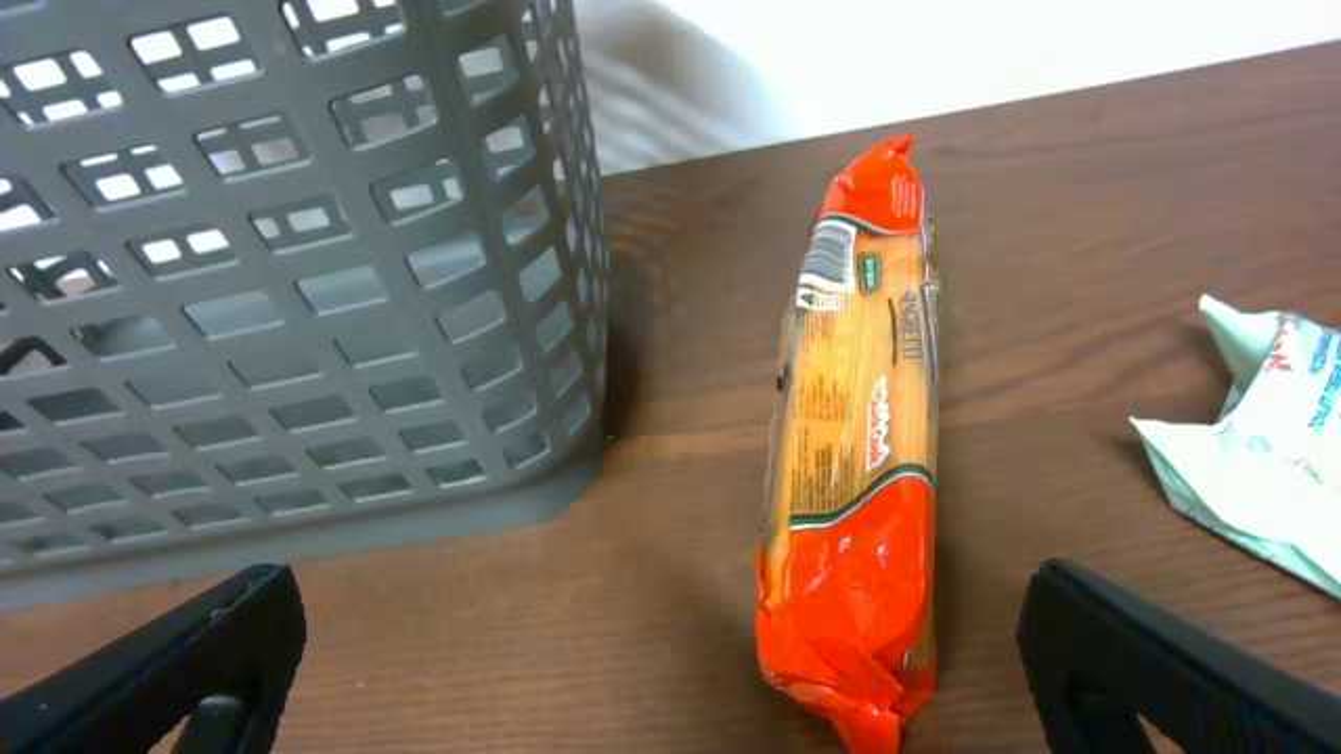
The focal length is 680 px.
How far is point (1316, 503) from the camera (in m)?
0.207
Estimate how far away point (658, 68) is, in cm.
54.4
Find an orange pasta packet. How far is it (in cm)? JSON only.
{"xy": [845, 637], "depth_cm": 16.2}
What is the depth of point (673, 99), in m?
0.560
